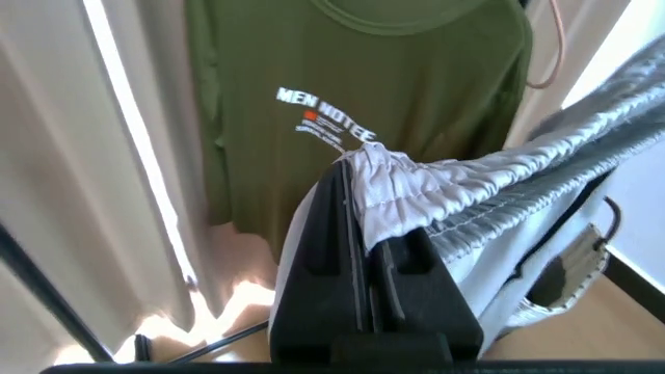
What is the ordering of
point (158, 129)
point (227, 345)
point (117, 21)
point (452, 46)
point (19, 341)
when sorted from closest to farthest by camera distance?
1. point (452, 46)
2. point (117, 21)
3. point (158, 129)
4. point (19, 341)
5. point (227, 345)

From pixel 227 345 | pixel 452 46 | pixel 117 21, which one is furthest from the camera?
pixel 227 345

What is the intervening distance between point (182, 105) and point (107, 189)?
0.701 ft

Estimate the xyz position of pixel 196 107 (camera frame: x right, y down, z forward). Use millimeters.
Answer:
(-220, -132, 572)

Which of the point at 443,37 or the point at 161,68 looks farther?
the point at 161,68

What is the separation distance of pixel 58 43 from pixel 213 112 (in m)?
0.213

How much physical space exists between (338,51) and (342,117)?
84mm

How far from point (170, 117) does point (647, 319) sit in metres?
1.563

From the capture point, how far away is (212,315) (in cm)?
96.7

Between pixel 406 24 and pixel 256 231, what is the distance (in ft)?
1.800

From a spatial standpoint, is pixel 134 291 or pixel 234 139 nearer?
pixel 234 139

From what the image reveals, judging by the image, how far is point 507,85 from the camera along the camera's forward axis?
0.317 meters

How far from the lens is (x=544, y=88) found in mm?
1024

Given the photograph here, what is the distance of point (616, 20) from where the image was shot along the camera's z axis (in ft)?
2.868

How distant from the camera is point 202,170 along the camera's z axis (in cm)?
65.8

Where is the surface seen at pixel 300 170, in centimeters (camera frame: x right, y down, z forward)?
(-4.3, -2.4, 54.2)

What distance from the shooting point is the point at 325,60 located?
1.333 feet

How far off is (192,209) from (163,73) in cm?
29.3

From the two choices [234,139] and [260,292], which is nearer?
[234,139]

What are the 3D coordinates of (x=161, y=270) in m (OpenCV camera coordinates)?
(-0.376, 0.192, 0.769)

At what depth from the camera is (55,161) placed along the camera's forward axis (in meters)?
0.555

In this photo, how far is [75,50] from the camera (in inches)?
17.13

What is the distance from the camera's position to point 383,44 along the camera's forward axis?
358 mm
